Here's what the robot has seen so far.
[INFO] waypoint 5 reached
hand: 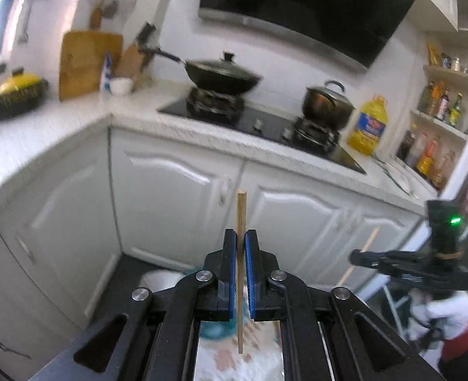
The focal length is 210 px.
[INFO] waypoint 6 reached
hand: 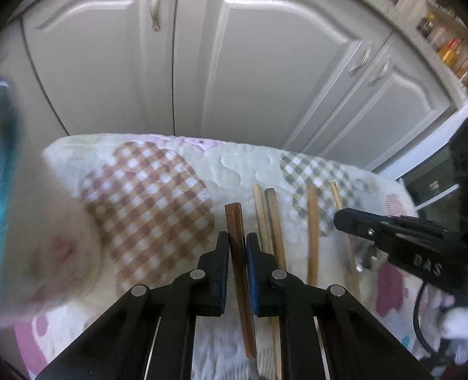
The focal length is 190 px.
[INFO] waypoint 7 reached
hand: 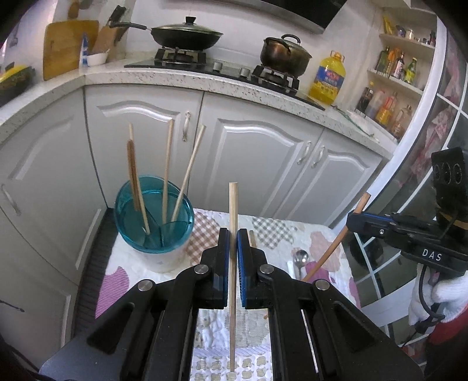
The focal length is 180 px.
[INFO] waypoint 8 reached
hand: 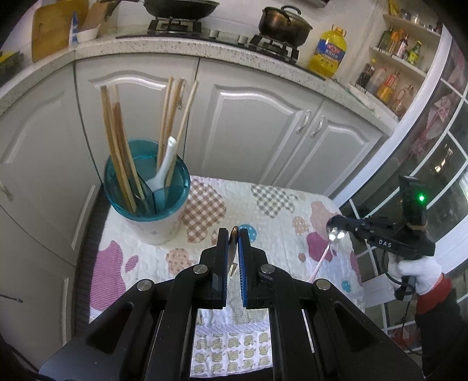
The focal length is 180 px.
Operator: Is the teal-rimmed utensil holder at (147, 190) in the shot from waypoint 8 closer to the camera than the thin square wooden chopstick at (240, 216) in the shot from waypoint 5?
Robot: No
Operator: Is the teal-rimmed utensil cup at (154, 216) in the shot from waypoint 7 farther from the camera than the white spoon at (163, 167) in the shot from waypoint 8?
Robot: Yes
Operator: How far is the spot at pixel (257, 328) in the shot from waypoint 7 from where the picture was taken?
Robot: ~256 millimetres
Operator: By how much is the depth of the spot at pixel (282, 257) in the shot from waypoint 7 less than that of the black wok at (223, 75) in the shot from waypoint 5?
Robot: 243 millimetres
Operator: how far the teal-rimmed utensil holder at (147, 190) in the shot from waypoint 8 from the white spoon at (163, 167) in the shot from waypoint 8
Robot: ~49 millimetres
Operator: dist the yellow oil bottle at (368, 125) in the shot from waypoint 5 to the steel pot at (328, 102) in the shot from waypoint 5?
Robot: ~413 millimetres
